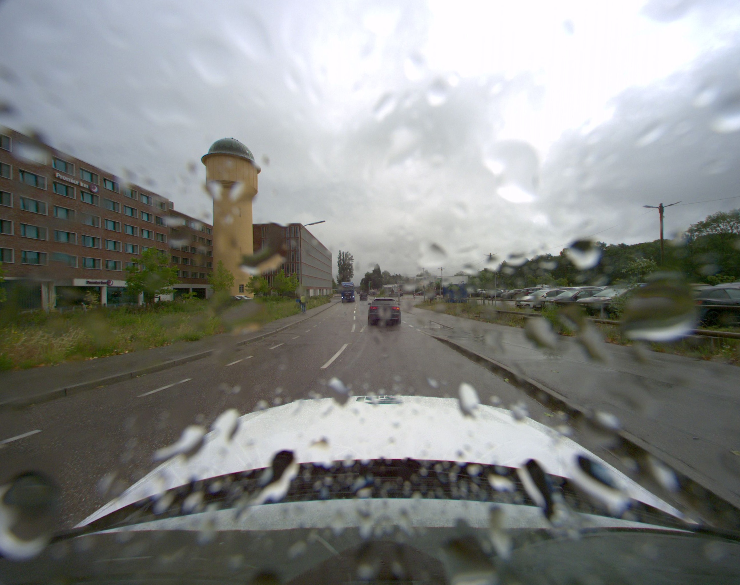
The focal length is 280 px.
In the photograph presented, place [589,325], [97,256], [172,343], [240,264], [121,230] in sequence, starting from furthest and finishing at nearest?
[240,264] → [121,230] → [97,256] → [589,325] → [172,343]

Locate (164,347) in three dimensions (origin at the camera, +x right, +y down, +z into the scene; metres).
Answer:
(-6.47, 1.71, 8.51)

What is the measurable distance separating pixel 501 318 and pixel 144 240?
5852 centimetres

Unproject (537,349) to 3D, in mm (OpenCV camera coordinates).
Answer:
(3799, 1362, 6479)

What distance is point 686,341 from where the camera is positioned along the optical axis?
6019mm

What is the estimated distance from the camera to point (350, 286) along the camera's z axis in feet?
180

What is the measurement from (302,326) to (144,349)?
709cm

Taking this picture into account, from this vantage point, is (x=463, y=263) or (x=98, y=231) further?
(x=98, y=231)

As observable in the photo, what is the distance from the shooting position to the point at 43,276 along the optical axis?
1304 inches

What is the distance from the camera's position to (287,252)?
255 feet

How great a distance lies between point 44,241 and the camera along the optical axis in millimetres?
33274

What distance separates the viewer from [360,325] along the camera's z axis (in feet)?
45.1

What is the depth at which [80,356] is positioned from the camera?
660cm

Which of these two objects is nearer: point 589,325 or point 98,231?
point 589,325

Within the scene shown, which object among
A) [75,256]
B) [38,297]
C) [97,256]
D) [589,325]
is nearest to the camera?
[589,325]

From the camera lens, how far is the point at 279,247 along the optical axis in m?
77.1

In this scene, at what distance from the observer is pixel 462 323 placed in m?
14.2

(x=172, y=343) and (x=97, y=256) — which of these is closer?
(x=172, y=343)

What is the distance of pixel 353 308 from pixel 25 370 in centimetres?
2396

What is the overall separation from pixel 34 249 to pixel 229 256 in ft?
101

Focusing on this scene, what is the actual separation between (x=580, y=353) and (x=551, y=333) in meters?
3.32

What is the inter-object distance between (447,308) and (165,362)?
64.0 ft

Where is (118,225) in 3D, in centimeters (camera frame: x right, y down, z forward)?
(-4012, -1004, 4322)
